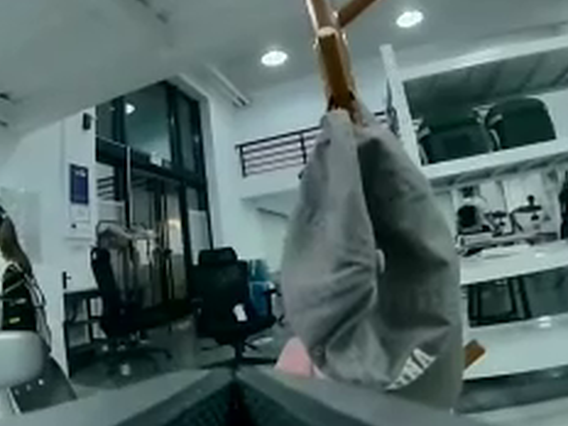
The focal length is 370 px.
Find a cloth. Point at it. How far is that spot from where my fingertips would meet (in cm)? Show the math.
Where the fingertips would meet: at (221, 366), depth ≈ 10.7 cm
Cloth: at (368, 248), depth ≈ 22.5 cm
Ahead = object depth − fingertip depth = 22.5 − 10.7 = 11.8 cm
Right of the fingertips ≈ 8.6 cm
Down from the fingertips ≈ -1.8 cm
Total distance = √(ahead² + right² + down²) = √(11.8² + 8.6² + (-1.8)²) = 14.7 cm
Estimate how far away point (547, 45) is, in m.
1.177
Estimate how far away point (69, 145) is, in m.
3.611
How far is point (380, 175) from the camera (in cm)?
27.3
